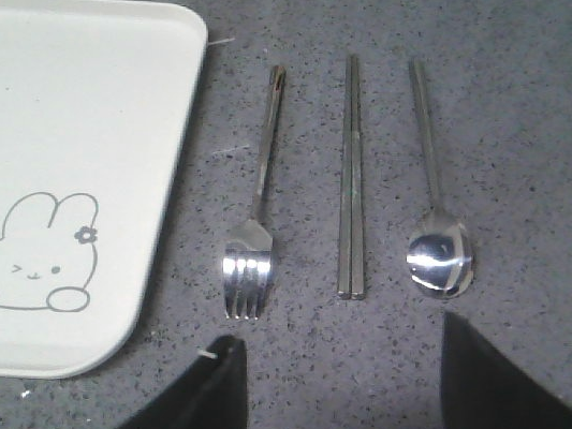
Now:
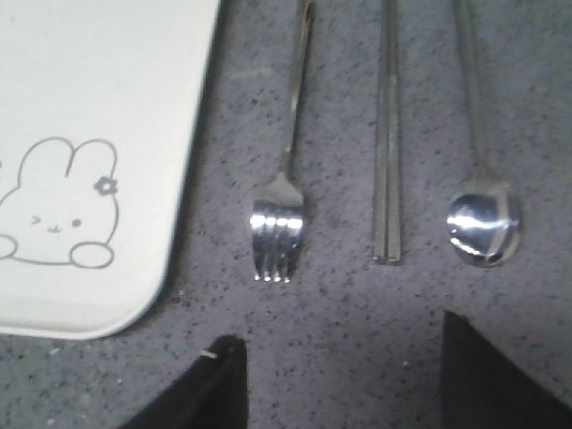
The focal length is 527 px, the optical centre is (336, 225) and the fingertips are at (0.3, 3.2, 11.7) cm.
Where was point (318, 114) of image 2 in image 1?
[288, 167]
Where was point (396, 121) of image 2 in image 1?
[359, 171]
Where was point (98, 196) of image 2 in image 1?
[78, 245]
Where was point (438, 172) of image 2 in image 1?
[398, 214]
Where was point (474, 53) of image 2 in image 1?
[429, 111]
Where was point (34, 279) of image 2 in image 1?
[11, 324]
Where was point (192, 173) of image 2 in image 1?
[169, 221]
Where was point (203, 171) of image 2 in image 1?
[179, 219]
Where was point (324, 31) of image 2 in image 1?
[294, 95]
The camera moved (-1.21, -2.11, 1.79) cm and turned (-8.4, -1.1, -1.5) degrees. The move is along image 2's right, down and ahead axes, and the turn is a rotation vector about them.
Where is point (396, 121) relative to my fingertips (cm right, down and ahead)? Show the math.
In image 1: (359, 171)
Lens distortion: small
Without the rotation = (359, 171) rotated by (8.4, 1.1, 1.5) degrees = (372, 92)
Disparity in y = 92 − 121 = -29 px
Pixels from centre = 92 − 225 = -133 px
Depth = (focal length × move down − pixels from centre × move ahead) / disparity = (527 × (-2.11) − (-133) × 1.79) / (-29) = (-1111.97 − (-238.07)) / (-29) = -873.9 / (-29) = 30.1 cm
Right of the camera = (x − centre x) × depth / focal length = (396 − 336) × 30.1 / 527 = 3.4 cm
Down from the camera = (y − centre y) × depth / focal length = (121 − 225) × 30.1 / 527 = -5.9 cm
From the fingertips = (right, down, depth) − fingertips = (3.4, -5.9, 30.1) − (0.3, 3.2, 11.7) = (3.1, -9.1, 18.4) cm
Between the fingers? no
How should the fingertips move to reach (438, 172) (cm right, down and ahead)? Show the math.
In image 1: (398, 214)
Lens distortion: small
Without the rotation = (398, 214) rotated by (8.4, 1.1, 1.5) degrees = (411, 138)
Disparity in y = 138 − 172 = -34 px
Pixels from centre = 138 − 225 = -87 px
Depth = (focal length × move down − pixels from centre × move ahead) / disparity = (527 × (-2.11) − (-87) × 1.79) / (-34) = (-1111.97 − (-155.73)) / (-34) = -956.24 / (-34) = 28.1 cm
Right of the camera = (x − centre x) × depth / focal length = (438 − 336) × 28.1 / 527 = 5.4 cm
Down from the camera = (y − centre y) × depth / focal length = (172 − 225) × 28.1 / 527 = -2.8 cm
From the fingertips = (right, down, depth) − fingertips = (5.4, -2.8, 28.1) − (0.3, 3.2, 11.7) = (5.1, -6.0, 16.4) cm
Between the fingers? no
